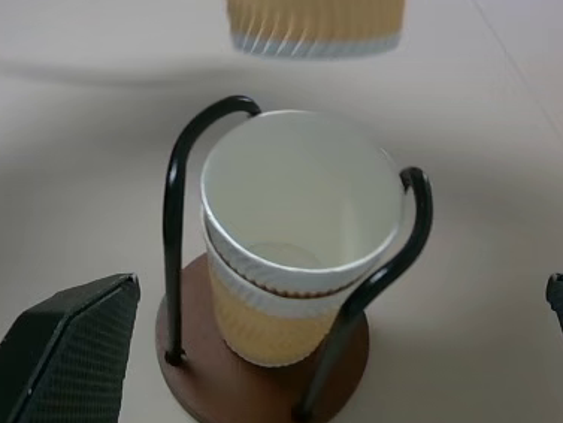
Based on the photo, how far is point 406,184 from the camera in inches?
8.22

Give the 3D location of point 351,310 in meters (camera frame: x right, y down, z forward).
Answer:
(0.022, 0.031, 0.185)

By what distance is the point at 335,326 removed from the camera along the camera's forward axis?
7.67 inches

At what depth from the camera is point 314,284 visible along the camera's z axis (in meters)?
0.190

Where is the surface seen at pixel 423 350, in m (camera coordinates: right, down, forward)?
(0.073, 0.071, 0.300)

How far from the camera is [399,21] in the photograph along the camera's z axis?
195 mm

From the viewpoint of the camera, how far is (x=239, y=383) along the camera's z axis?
0.272 metres

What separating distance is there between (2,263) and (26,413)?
0.268 meters

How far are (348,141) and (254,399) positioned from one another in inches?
5.03

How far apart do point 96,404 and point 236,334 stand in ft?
0.566

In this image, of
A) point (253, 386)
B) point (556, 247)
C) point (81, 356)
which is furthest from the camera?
point (556, 247)

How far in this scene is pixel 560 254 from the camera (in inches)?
13.84

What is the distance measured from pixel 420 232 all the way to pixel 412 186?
1.8cm

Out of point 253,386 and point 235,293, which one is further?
point 253,386

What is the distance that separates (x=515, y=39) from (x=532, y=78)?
0.153 ft

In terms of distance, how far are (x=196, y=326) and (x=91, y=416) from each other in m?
0.207

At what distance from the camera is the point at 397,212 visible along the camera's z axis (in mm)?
204

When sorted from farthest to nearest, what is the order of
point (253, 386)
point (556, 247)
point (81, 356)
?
point (556, 247), point (253, 386), point (81, 356)

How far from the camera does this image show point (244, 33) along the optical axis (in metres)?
0.197

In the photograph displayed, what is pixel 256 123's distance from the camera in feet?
0.716

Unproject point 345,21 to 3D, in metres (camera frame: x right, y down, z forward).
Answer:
(0.020, -0.060, 0.186)

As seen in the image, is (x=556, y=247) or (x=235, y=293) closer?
(x=235, y=293)
